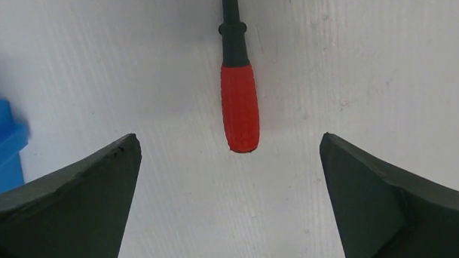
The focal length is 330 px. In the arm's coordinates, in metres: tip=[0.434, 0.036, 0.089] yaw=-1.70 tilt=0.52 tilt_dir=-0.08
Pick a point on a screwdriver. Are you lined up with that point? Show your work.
Screwdriver: pixel (241, 118)
Where the gripper would land: (234, 96)
Error right in the picture: about 0.005 m
Error up in the picture: about -0.013 m
Picture right, in the arm's axes = (cos(yaw), sin(yaw)) = (cos(-1.70), sin(-1.70)) = (-0.129, -0.992)
Picture up, in the arm's axes = (-sin(yaw), cos(yaw)) = (0.992, -0.129)
Move = error right * picture right + error up * picture up = 0.005 * (-0.129, -0.992) + (-0.013) * (0.992, -0.129) = (-0.014, -0.003) m
Target = tip + move = (0.434, 0.036) + (-0.014, -0.003) = (0.420, 0.033) m
Length of the move = sqrt((-0.014)^2 + (-0.003)^2) = 0.014 m
Lined up (within 0.02 m)? 0.014 < 0.02, so yes
